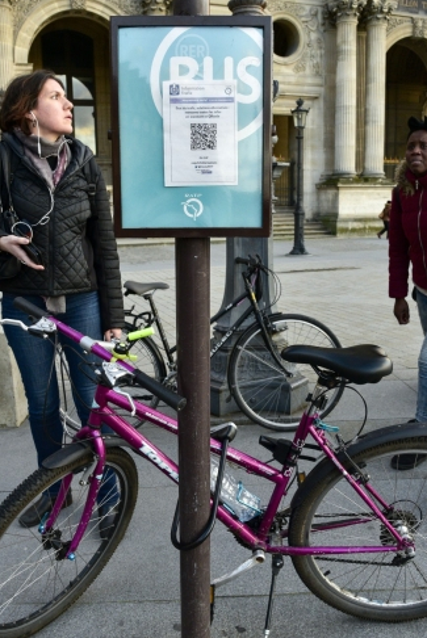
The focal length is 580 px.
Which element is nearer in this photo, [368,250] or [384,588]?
[384,588]

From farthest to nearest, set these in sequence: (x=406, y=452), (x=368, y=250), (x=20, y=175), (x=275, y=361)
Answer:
(x=368, y=250) > (x=275, y=361) > (x=20, y=175) > (x=406, y=452)

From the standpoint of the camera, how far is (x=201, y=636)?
5.73 feet

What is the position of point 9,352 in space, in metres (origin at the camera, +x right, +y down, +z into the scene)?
(-1.43, 0.23, 4.05)

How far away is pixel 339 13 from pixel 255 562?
2397cm

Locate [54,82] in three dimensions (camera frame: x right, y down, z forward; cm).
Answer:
(-69, -103, 249)

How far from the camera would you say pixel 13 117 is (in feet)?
8.08

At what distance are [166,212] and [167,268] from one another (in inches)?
466

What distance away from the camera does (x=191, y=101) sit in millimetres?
1377

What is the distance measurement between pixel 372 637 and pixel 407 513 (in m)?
0.47

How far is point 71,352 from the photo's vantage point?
106 inches

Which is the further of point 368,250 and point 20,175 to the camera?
point 368,250

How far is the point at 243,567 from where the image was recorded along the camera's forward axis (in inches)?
81.9

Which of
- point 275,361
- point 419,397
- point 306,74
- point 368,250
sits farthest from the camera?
point 306,74

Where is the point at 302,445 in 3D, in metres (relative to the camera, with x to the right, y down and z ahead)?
(0.33, 0.46, 2.13)

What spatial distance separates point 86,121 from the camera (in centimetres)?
2423

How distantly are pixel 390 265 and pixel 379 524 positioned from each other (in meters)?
2.02

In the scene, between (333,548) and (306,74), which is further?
(306,74)

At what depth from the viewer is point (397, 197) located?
3.60m

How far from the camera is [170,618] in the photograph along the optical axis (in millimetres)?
2271

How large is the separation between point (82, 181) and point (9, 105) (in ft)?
1.43

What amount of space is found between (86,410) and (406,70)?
3198 centimetres

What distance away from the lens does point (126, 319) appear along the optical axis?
15.2 ft
